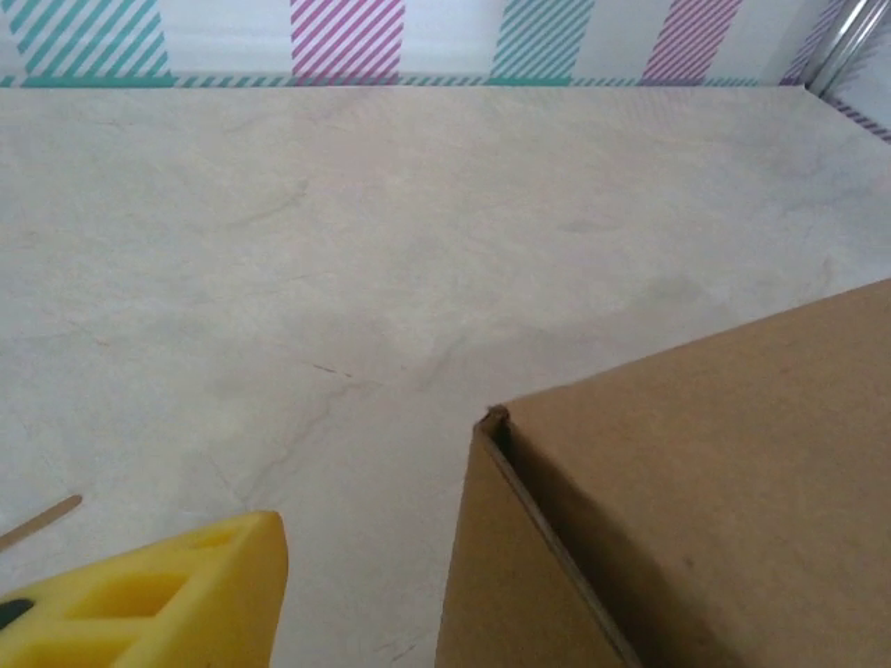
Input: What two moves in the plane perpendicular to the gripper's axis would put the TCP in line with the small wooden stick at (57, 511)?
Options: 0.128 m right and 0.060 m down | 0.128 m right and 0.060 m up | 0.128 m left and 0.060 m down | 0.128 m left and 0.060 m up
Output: 0.128 m left and 0.060 m down
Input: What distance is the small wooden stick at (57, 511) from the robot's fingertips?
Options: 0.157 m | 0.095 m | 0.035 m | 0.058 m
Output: 0.157 m
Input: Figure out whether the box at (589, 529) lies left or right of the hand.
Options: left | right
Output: right
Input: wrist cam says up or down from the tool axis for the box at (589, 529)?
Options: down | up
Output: up
